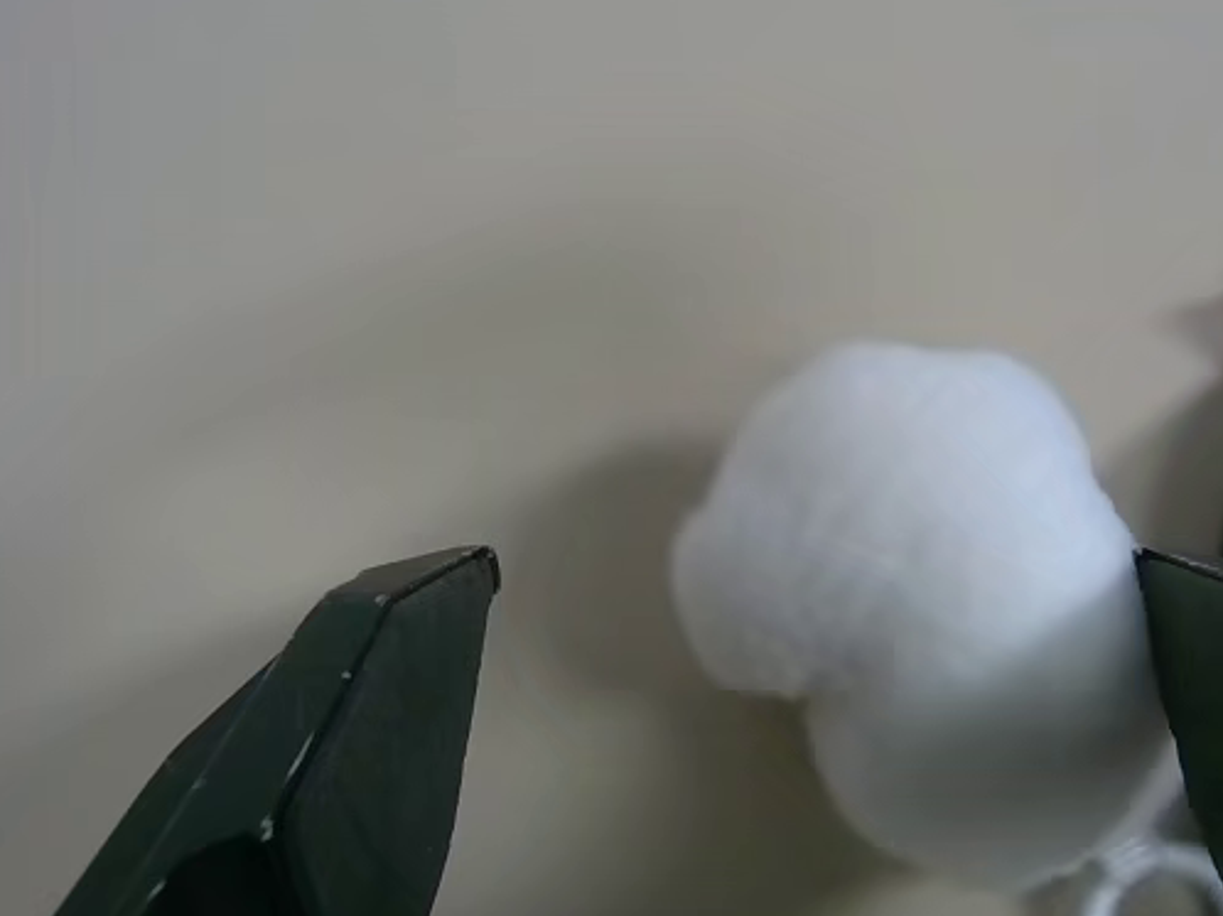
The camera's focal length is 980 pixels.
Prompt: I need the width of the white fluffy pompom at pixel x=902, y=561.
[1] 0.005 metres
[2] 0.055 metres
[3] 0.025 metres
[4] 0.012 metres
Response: [2]

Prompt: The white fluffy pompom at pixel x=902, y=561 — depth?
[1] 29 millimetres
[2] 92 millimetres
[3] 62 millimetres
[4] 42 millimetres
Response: [2]

